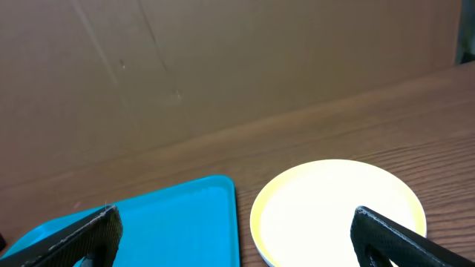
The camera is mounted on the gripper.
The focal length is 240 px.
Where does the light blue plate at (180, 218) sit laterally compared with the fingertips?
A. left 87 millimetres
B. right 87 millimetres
A. left 87 millimetres
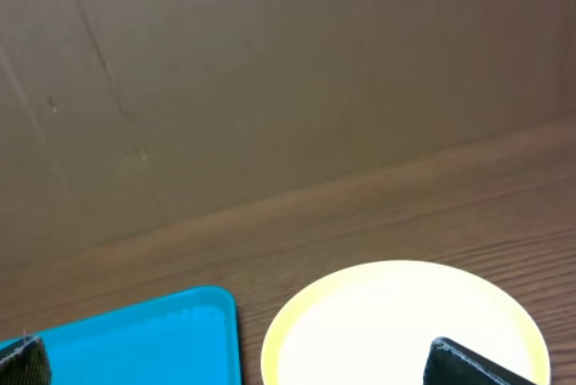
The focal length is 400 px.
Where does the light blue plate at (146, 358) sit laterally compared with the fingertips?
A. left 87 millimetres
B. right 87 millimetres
A. left 87 millimetres
